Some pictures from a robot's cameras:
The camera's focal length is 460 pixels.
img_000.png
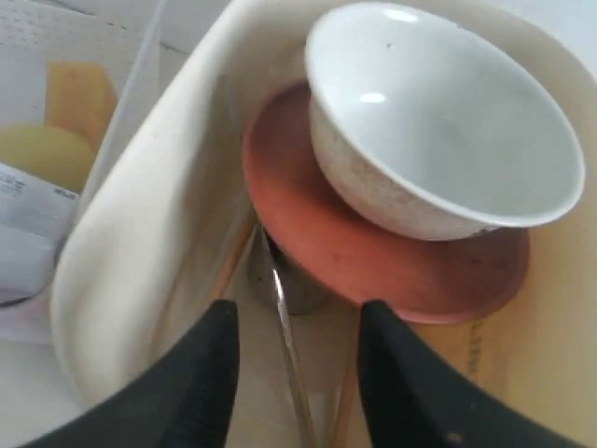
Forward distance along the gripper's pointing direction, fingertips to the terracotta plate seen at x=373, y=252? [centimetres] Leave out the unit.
6.4
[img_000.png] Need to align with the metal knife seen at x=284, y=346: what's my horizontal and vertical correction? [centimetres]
0.7 to the left, 9.9 down
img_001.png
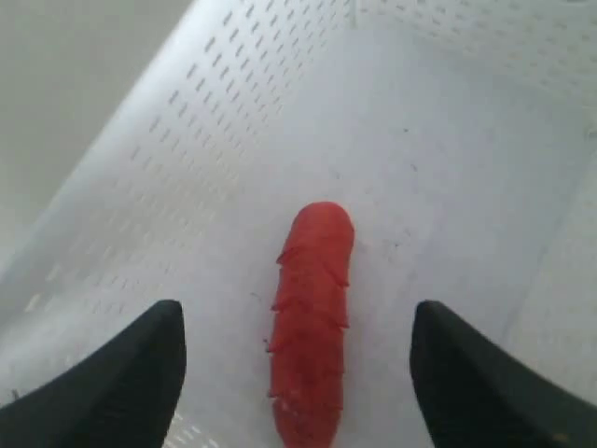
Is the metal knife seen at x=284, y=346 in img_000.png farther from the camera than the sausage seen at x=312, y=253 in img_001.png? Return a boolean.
true
